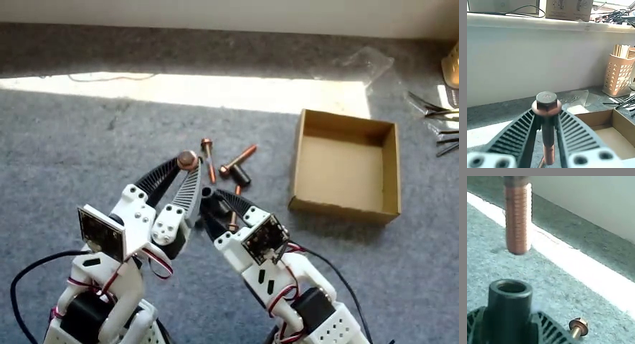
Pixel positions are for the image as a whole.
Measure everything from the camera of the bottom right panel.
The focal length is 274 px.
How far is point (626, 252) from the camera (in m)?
0.453
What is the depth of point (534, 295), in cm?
32.6
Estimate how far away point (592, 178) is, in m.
0.497
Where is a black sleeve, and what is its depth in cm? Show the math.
Position in the image: (508, 322)
Edges: (483, 321), (528, 326)
Apparent size = √((528 - 483)² + (326 - 321)²) = 45 px
Physical size ≈ 2.0 cm
Distance = focal length · physical size / apparent size = 274 · 2.0 / 45 = 12.2 cm
